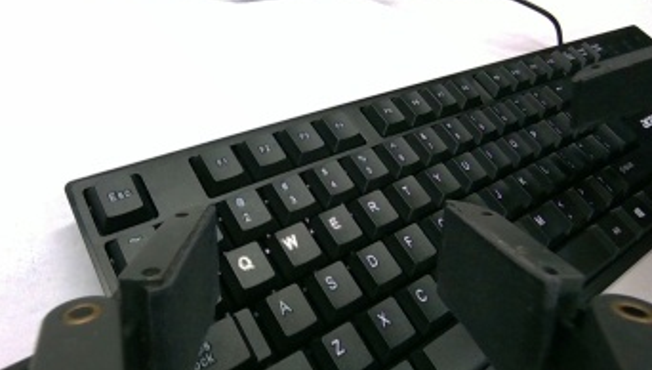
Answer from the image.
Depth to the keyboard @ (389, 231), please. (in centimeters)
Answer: Approximately 16.3 cm.
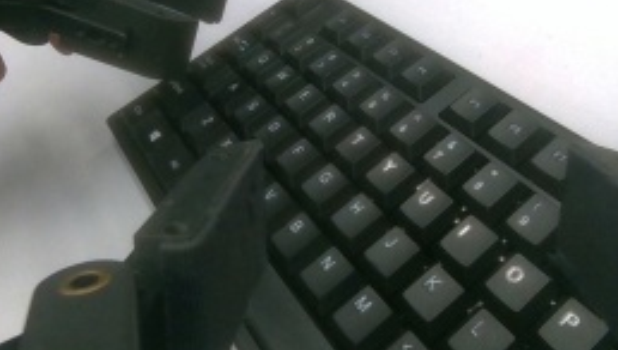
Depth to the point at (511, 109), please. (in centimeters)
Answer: Approximately 17.7 cm.
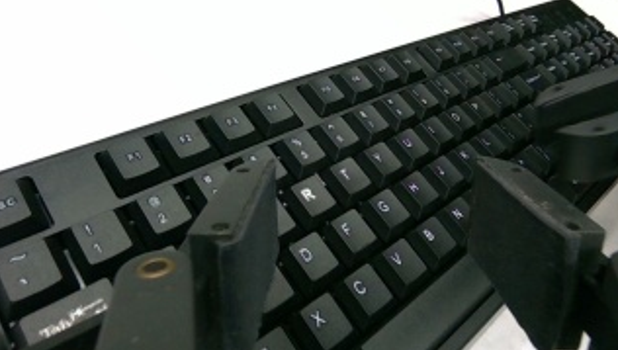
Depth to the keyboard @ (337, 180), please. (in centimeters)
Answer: Approximately 16.2 cm.
